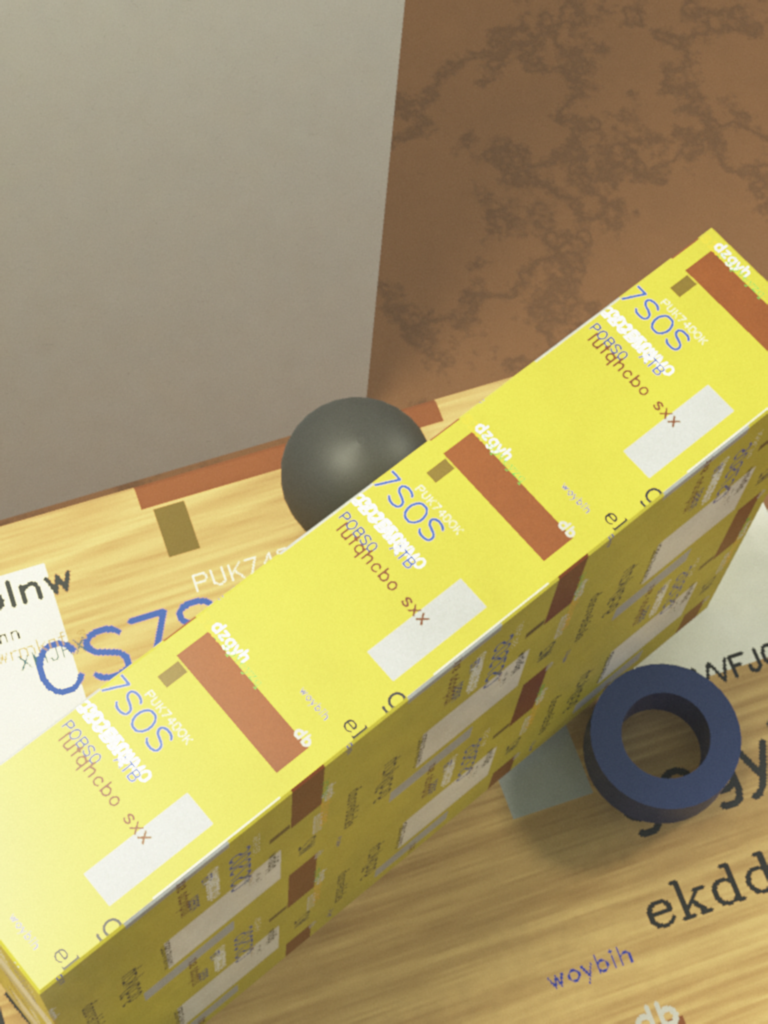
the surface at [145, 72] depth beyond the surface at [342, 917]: 383 millimeters.
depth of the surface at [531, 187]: 1677 millimeters.
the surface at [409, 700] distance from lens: 549 millimeters.
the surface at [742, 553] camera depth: 790 millimeters.
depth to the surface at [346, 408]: 748 millimeters.
